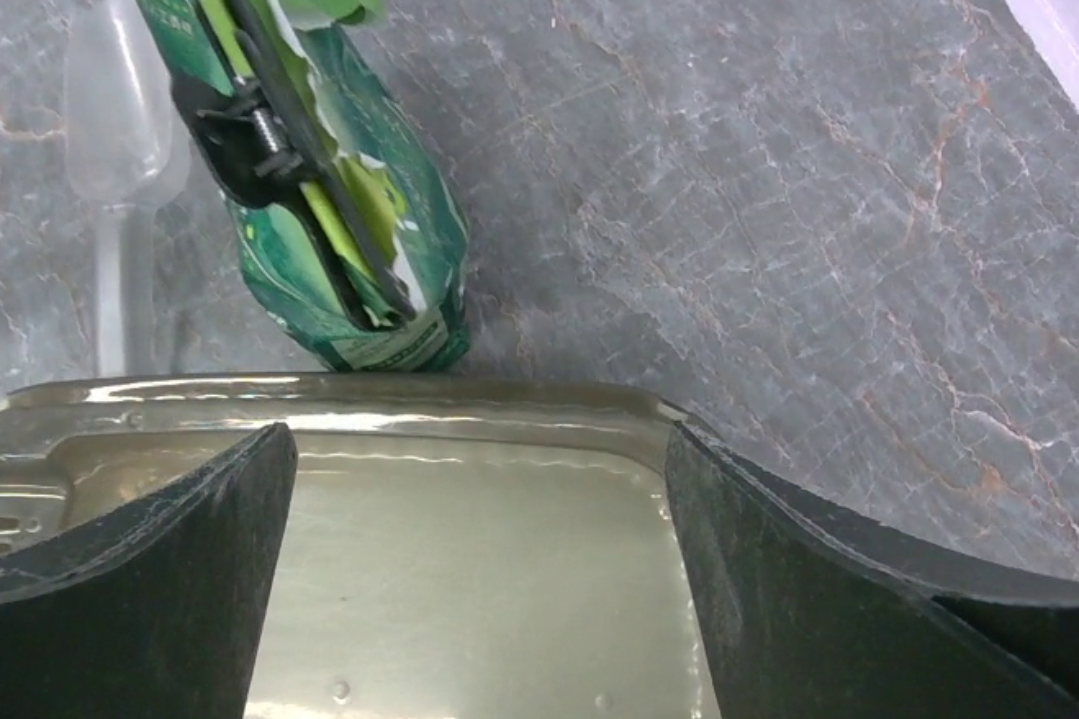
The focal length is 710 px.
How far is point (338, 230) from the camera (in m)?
0.169
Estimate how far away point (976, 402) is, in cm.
33.7
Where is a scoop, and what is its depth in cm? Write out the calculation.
Position in the image: (125, 131)
Opposite edges: (75, 191), (186, 175)
Apparent size = √((186 - 75)² + (191 - 175)²) = 112 px
Physical size ≈ 5.6 cm
Depth = focal length × physical size / apparent size = 710 × 5.6 / 112 = 35.5 cm
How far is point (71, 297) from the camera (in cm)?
38.4
